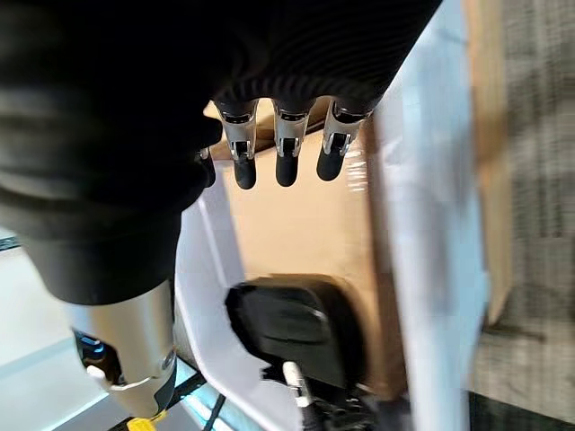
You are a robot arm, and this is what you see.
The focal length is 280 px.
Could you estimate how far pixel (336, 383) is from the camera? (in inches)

Roughly 13 inches.

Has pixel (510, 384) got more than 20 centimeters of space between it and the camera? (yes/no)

Yes.

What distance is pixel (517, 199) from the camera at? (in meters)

Roughly 0.49 meters.

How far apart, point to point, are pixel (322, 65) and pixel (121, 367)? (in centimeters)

Roughly 9 centimeters.

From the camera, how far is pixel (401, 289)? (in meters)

Roughly 0.20 meters.

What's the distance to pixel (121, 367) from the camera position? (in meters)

Roughly 0.08 meters.

